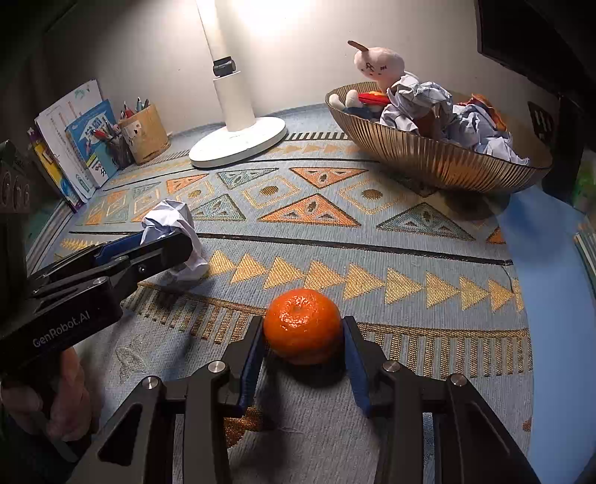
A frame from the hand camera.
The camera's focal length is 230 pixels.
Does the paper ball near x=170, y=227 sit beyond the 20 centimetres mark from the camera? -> nope
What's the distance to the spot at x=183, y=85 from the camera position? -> 31.7 centimetres
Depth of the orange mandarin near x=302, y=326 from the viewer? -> 9.8 centimetres
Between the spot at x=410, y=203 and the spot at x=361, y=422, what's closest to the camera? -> the spot at x=361, y=422
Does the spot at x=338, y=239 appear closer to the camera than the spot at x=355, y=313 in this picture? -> nope
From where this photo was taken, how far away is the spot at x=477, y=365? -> 9.6 centimetres
